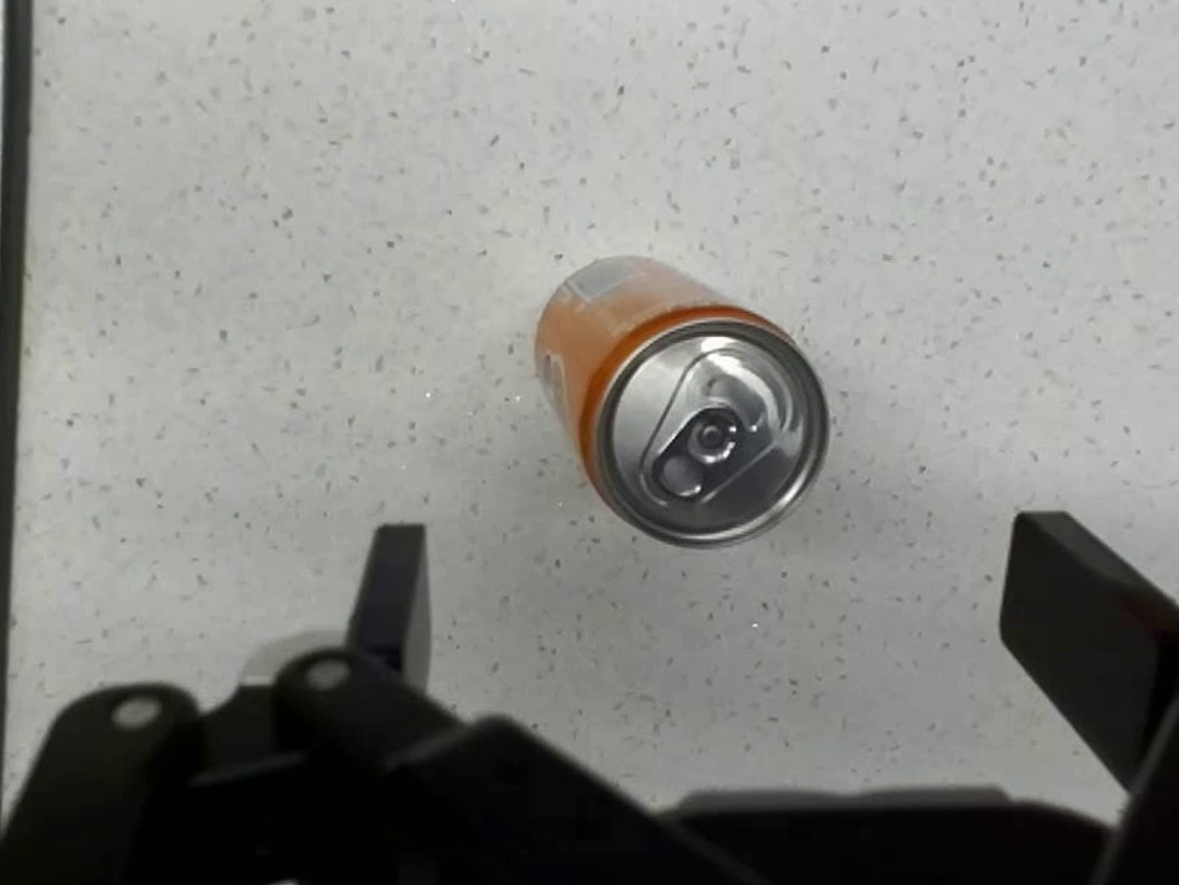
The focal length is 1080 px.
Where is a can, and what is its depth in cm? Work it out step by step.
Position in the image: (678, 381)
Opposite edges: (614, 509), (731, 300)
Size in the image = √((731 - 614)² + (509 - 300)²) = 240 px
True size ≈ 5.3 cm
Distance from the camera = focal length × true size / size in the image = 1080 × 5.3 / 240 = 23.9 cm
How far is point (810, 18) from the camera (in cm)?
31.4
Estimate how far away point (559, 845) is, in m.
0.084
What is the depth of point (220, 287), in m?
0.323
